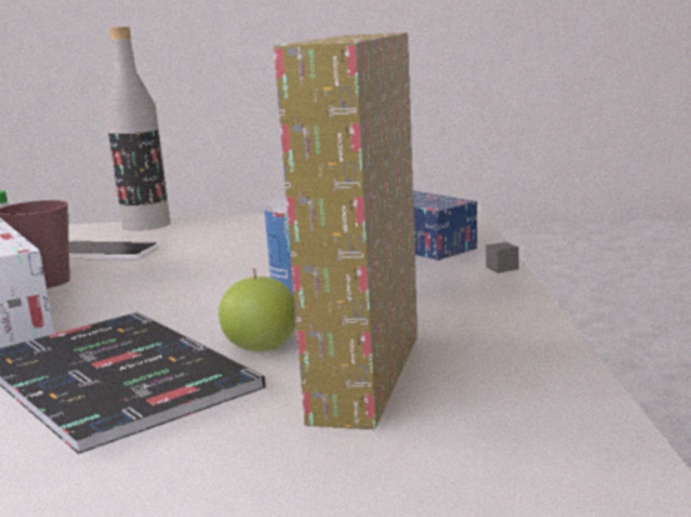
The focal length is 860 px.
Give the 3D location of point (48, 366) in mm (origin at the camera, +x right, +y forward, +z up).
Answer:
(-273, 799, -100)

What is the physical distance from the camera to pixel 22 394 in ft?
2.43

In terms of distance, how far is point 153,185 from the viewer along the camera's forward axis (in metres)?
1.35

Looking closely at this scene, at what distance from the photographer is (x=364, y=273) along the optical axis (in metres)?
0.63

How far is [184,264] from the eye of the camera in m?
1.16

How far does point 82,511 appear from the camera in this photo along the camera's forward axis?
57.4cm

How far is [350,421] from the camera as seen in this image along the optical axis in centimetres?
66.4

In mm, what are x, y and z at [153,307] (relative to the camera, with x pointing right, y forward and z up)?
(-218, 990, -56)

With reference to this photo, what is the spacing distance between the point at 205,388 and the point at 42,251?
43.8cm

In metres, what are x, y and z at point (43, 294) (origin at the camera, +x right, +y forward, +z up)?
(-0.305, 0.885, -0.037)

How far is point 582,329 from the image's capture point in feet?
8.59

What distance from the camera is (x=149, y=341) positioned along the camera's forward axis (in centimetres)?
84.8

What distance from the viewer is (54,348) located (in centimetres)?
84.3
